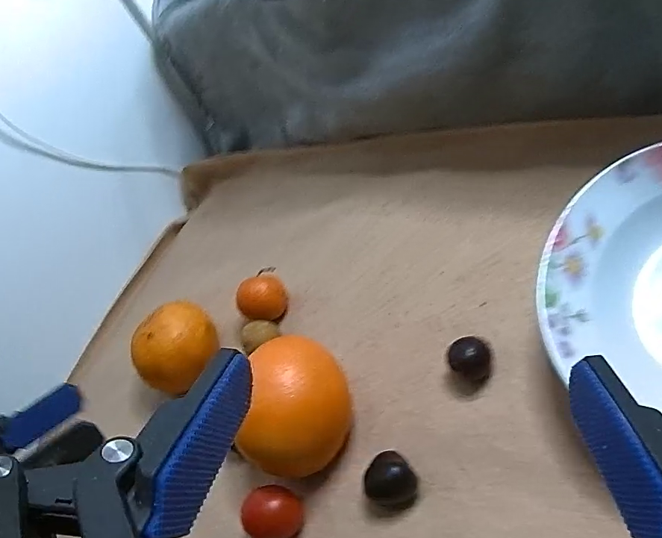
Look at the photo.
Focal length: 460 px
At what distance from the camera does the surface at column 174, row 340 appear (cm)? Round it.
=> about 31 cm
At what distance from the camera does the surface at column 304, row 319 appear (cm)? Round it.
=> about 32 cm
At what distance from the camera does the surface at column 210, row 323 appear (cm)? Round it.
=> about 34 cm
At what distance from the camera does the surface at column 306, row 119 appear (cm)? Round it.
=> about 41 cm
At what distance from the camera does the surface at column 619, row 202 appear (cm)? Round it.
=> about 21 cm
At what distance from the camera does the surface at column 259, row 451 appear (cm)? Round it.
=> about 21 cm
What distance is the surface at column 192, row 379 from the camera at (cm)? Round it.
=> about 32 cm
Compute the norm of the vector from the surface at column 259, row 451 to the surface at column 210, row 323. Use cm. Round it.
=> about 15 cm
